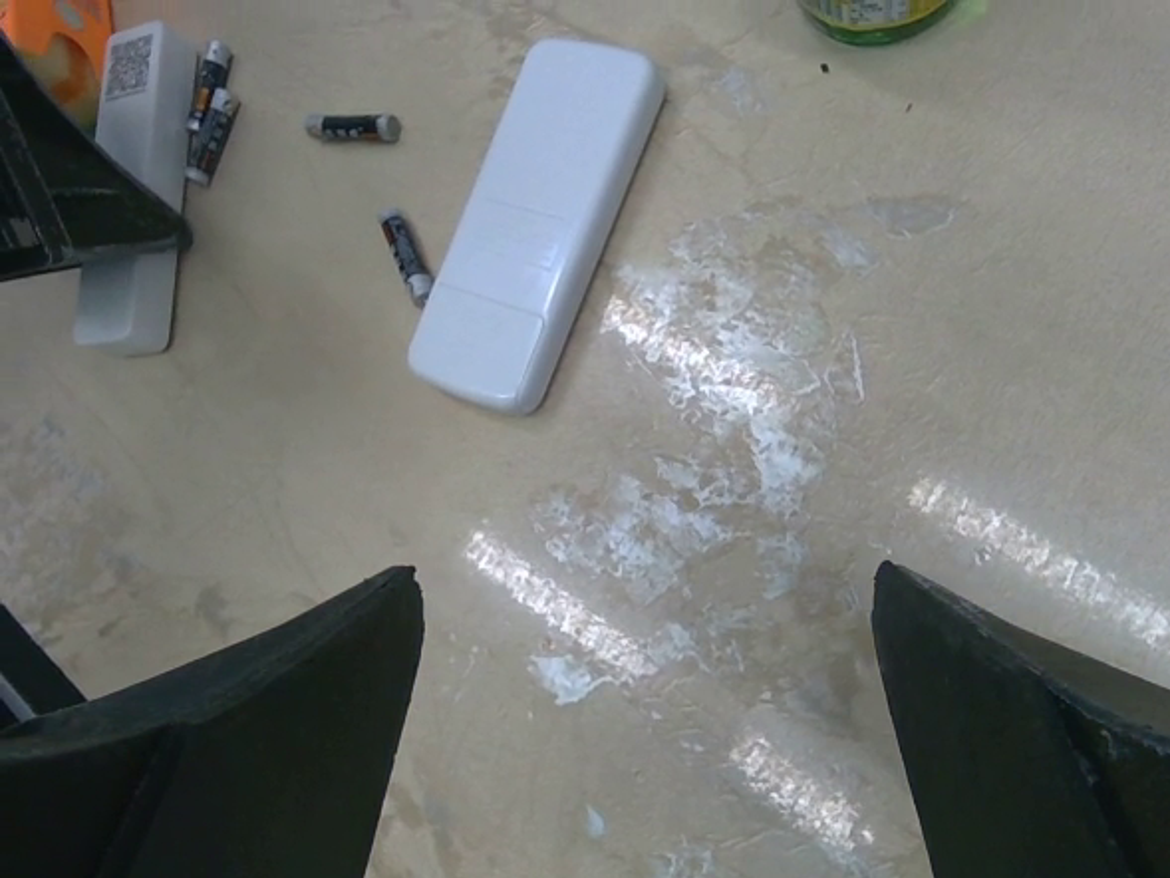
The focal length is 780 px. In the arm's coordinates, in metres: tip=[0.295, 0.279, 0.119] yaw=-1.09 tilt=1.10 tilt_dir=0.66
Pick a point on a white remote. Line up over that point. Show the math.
White remote: pixel (541, 209)
Spot straight below the gripper: (759, 606)
Error right in the image ≈ -0.068 m
Error up in the image ≈ 0.136 m
Image right, in the arm's axes = (cos(yaw), sin(yaw)) = (cos(-1.09), sin(-1.09)) = (0.462, -0.887)
Image up, in the arm's axes = (-sin(yaw), cos(yaw)) = (0.887, 0.462)
Move = error right * image right + error up * image up = -0.068 * (0.462, -0.887) + 0.136 * (0.887, 0.462) = (0.089, 0.123) m
Target = tip + move = (0.295, 0.279) + (0.089, 0.123) = (0.384, 0.402) m
Distance to move = sqrt(0.089^2 + 0.123^2) = 0.152 m
Lined up to begin with (within 0.02 m)? 0.152 >= 0.02, so no
